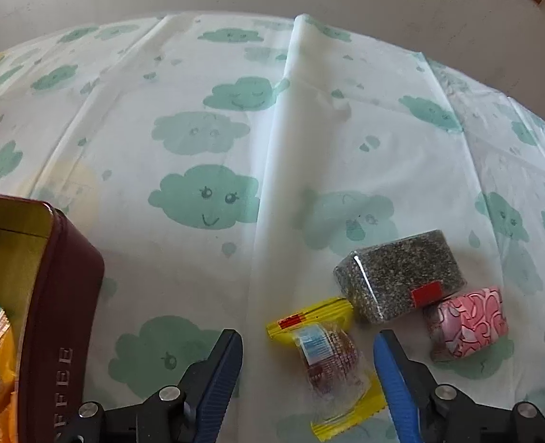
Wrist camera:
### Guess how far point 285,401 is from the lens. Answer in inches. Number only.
4.6

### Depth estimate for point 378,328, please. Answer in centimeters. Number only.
13.6

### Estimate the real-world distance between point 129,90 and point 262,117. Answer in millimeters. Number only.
122

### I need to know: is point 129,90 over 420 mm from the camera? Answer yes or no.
no

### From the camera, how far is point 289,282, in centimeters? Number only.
14.4

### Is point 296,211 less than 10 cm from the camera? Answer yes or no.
no

